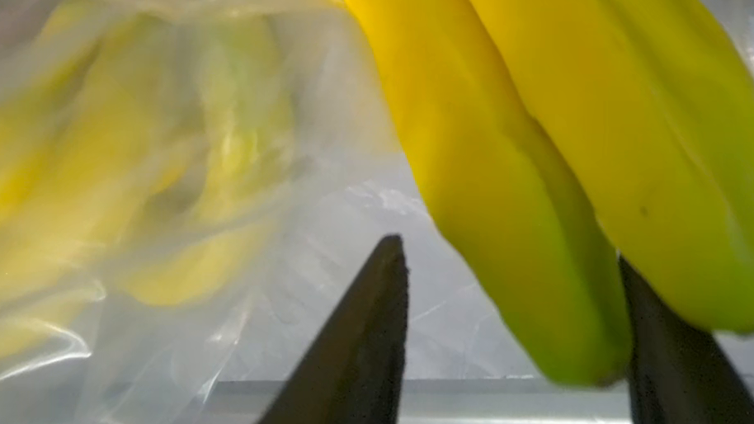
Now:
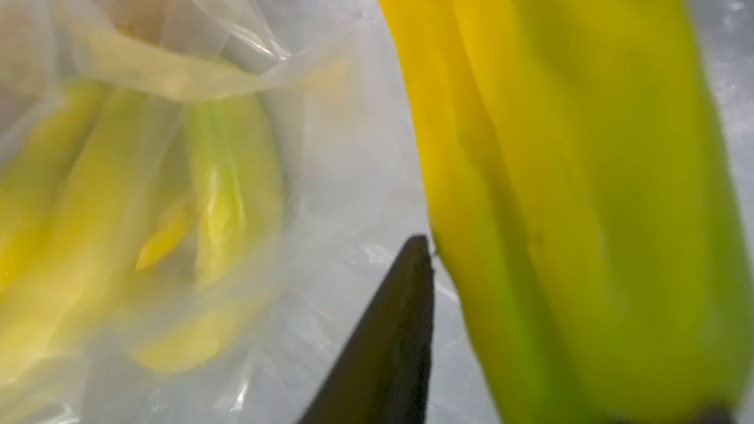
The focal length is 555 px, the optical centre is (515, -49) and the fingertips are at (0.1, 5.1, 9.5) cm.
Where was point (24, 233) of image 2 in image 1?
[26, 165]
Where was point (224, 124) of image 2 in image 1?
[236, 56]
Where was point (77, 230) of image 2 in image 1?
[90, 164]
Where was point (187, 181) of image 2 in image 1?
[197, 114]
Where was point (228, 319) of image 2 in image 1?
[229, 257]
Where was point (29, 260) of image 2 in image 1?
[30, 191]
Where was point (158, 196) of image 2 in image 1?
[170, 130]
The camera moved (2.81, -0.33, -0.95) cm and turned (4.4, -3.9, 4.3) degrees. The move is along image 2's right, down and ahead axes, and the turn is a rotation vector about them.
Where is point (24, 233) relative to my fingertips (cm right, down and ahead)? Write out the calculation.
Same point in image 1: (26, 165)
Lens distortion: small
Without the rotation = (26, 165) rotated by (-4.4, 3.9, -4.3) degrees = (92, 237)
Disparity in x = 92 - 24 = 68 px
Pixels from centre = 92 - 515 = -423 px
Depth = (focal length · move right - pixels from centre · move ahead) / disparity = (555 · 2.81 - (-423) · (-0.95)) / 68 = (1559.55 - 401.85) / 68 = 1157.7 / 68 = 17.0 cm
Right of the camera ≈ -15.0 cm
Down from the camera ≈ 8.1 cm
From the fingertips = (right, down, depth) - fingertips = (-15.0, 8.1, 17.0) - (0.1, 5.1, 9.5) = (-15.1, 3.0, 7.5) cm
Would the fingertips close on that exact spot? no
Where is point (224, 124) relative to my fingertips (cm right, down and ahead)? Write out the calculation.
Same point in image 1: (236, 56)
Lens distortion: small
Without the rotation = (236, 56) rotated by (-4.4, 3.9, -4.3) degrees = (287, 116)
Disparity in x = 287 - 224 = 63 px
Pixels from centre = 287 - 515 = -228 px
Depth = (focal length · move right - pixels from centre · move ahead) / disparity = (555 · 2.81 - (-228) · (-0.95)) / 63 = (1559.55 - 216.6) / 63 = 1342.95 / 63 = 21.3 cm
Right of the camera ≈ -11.2 cm
Down from the camera ≈ 6.2 cm
From the fingertips = (right, down, depth) - fingertips = (-11.2, 6.2, 21.3) - (0.1, 5.1, 9.5) = (-11.3, 1.1, 11.8) cm
Would the fingertips close on that exact spot? no
